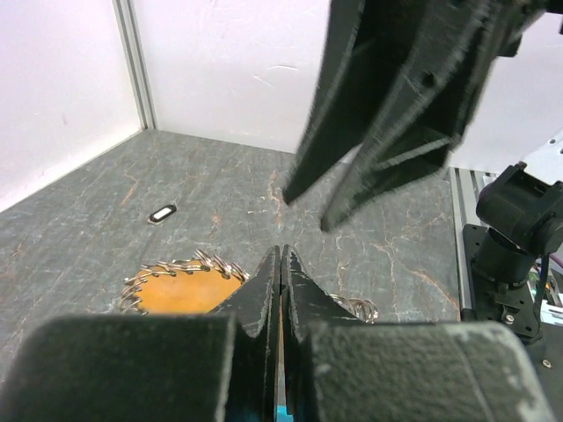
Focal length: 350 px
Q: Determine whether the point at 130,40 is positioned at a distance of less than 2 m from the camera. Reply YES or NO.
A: YES.
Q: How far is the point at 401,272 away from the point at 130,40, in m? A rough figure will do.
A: 0.74
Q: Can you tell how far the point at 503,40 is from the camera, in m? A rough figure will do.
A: 0.16
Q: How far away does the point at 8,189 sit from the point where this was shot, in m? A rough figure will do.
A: 0.59
